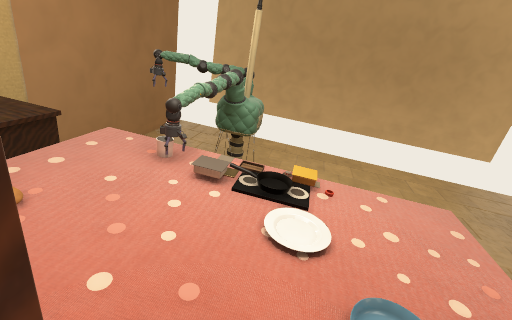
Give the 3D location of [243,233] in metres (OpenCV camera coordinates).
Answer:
(-0.045, 0.267, 0.944)

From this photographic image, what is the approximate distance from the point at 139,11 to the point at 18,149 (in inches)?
91.26

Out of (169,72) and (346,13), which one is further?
(346,13)

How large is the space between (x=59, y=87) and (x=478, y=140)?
713.1 cm

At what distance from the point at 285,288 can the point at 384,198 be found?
895 millimetres

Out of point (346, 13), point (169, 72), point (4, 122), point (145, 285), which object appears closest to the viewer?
point (145, 285)

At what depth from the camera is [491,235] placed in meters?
2.76

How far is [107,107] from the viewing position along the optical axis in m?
2.93

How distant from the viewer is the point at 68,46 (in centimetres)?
230.9

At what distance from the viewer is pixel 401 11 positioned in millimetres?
4948

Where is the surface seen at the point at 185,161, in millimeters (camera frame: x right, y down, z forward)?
(-382, 8, 1405)

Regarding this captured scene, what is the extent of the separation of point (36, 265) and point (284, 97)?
18.754 feet

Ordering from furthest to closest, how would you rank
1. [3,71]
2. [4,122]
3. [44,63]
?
[44,63] > [3,71] > [4,122]

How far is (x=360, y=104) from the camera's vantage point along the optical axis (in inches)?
223.99

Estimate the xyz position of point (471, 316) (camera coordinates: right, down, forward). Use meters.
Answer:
(0.641, 0.465, 0.772)

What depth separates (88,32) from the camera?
8.106ft

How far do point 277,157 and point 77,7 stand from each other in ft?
9.02

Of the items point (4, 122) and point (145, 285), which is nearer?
point (145, 285)

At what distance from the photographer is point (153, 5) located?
3280 mm

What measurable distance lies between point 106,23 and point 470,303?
340.5 cm

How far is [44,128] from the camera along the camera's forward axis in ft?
5.26

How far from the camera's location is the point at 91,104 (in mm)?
2706

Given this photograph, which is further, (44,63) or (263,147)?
(263,147)
